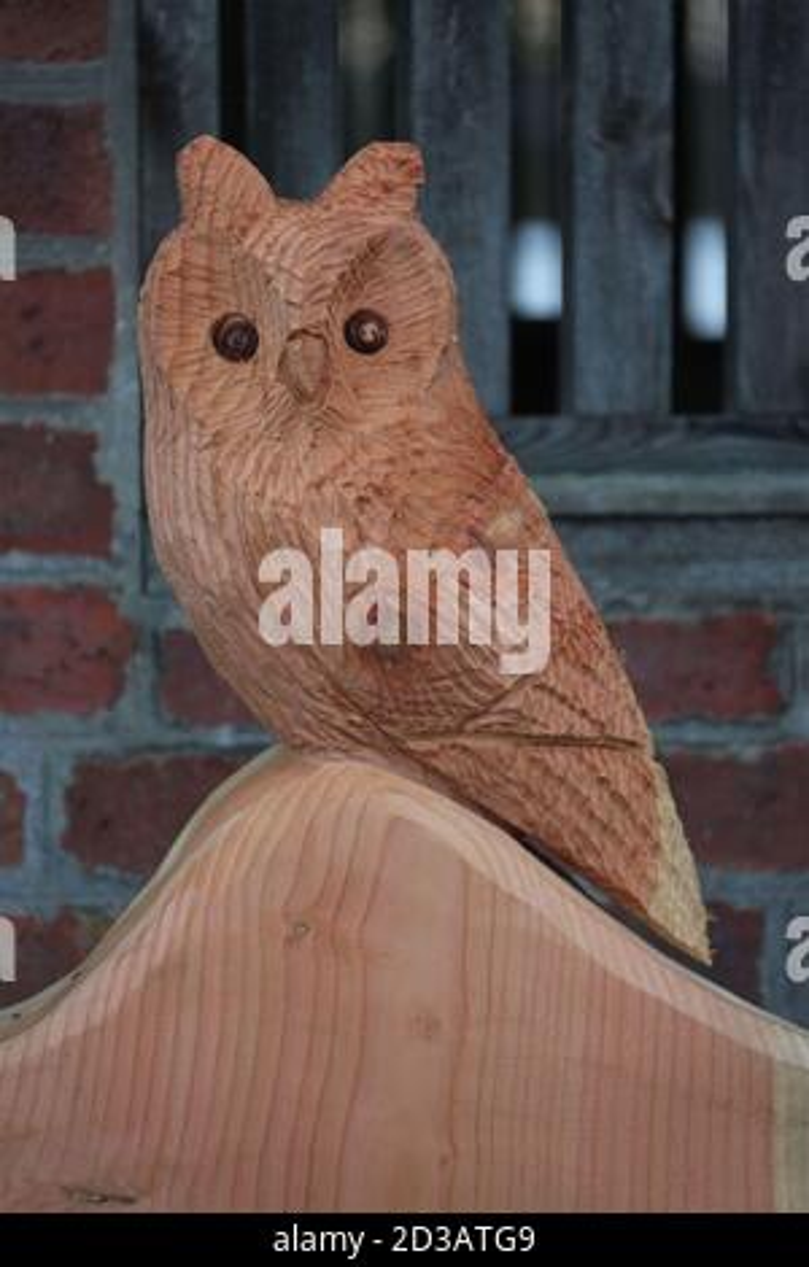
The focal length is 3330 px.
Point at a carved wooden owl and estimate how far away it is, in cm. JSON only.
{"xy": [400, 470], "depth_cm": 164.8}
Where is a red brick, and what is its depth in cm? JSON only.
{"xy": [138, 807], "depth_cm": 258.2}
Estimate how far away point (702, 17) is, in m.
2.705
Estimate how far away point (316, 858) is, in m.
1.508
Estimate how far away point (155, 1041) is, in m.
1.506
